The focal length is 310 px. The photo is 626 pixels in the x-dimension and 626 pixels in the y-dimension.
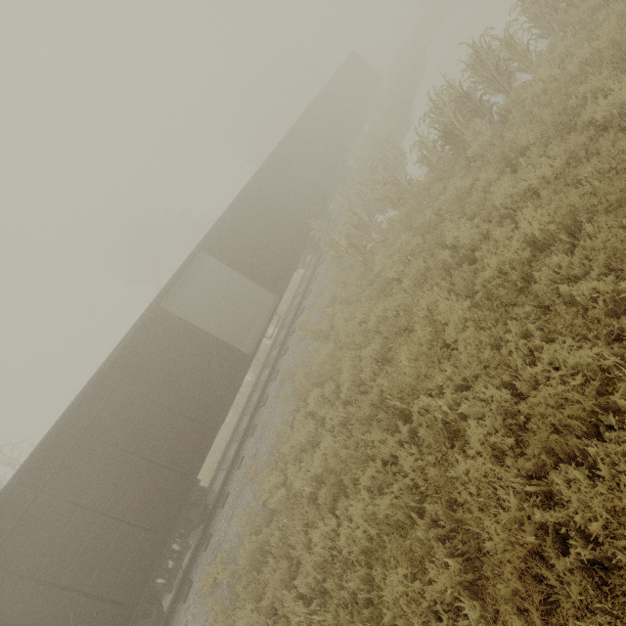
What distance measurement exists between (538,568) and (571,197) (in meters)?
4.42

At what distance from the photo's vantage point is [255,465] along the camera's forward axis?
8938 millimetres

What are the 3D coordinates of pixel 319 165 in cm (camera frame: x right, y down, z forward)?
(36, -825, 1755)

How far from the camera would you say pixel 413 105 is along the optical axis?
21125 mm

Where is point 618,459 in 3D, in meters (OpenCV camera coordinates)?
(2.62, 1.25, 2.68)

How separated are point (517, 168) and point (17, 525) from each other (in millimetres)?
12518

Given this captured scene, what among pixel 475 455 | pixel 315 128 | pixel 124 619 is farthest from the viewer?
pixel 315 128

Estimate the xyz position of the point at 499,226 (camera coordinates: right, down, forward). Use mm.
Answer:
(3477, -1615, 5840)

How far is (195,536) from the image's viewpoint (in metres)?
9.52

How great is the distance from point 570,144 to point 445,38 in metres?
28.2

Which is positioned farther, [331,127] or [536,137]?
[331,127]

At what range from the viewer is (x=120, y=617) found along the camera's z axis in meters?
6.77

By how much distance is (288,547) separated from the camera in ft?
19.7

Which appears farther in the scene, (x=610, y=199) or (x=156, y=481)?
(x=156, y=481)

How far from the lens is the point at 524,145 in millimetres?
6031

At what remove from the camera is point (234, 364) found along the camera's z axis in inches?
407

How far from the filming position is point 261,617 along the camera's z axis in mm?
5289

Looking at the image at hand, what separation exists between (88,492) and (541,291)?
9940mm

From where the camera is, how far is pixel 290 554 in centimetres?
606

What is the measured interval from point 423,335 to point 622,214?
9.31ft

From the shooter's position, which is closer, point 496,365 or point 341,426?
point 496,365

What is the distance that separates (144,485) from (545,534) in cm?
846

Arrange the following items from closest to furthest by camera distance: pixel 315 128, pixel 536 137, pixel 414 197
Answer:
1. pixel 536 137
2. pixel 414 197
3. pixel 315 128
